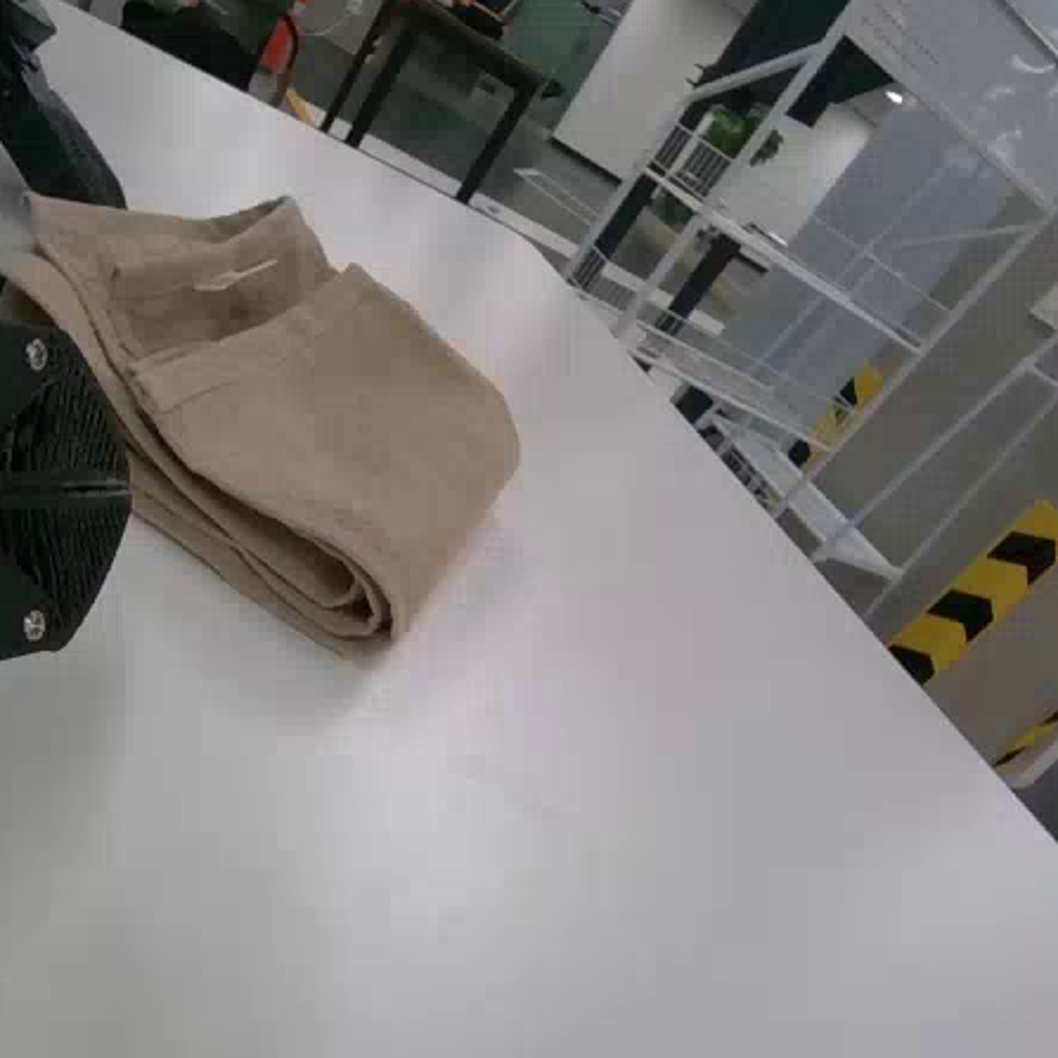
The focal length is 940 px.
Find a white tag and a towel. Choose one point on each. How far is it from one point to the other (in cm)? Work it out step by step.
White tag: at (230, 278), depth ≈ 39.4 cm
Towel: at (320, 448), depth ≈ 36.0 cm
Gap across the image ≈ 8.5 cm
Depth gap = 39.4 - 36.0 = 3.4 cm
Total distance = √(gap across the image² + depth gap²) = √(8.5² + 3.4²) = 9.2 cm
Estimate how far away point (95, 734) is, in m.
0.25
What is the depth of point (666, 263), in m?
1.64
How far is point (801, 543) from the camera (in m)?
2.46
